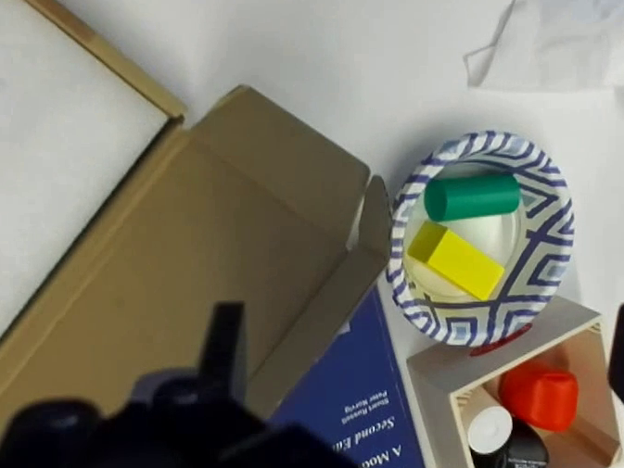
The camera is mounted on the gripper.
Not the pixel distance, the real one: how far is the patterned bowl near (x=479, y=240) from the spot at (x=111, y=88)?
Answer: About 28.4 cm
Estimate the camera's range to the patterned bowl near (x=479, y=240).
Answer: About 51.3 cm
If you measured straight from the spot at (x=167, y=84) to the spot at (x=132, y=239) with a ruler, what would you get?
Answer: About 10.1 cm
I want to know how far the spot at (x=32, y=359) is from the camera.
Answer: About 38.8 cm
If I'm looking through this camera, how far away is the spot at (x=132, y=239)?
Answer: About 38.4 cm
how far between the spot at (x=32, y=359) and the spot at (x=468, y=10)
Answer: About 36.5 cm
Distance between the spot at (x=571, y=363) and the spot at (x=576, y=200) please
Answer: About 12.9 cm
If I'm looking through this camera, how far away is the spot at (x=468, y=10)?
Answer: About 47.9 cm
